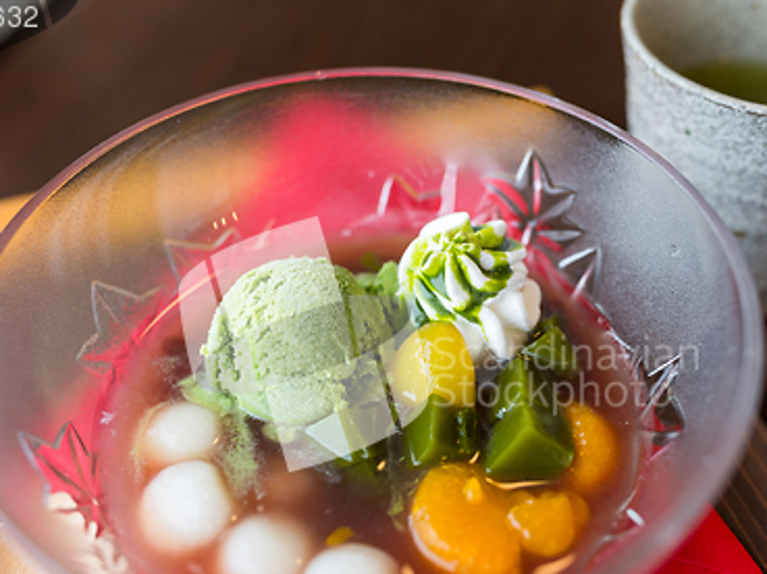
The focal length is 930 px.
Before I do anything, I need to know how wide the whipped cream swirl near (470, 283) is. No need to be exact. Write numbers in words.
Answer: Thirty-one millimetres.
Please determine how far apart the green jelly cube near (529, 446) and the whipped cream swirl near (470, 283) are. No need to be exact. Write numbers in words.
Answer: Thirty-six millimetres.
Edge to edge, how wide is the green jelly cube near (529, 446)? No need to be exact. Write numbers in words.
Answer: Seventeen millimetres.
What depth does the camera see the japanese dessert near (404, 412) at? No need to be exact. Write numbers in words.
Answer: One hundred ninety-one millimetres.
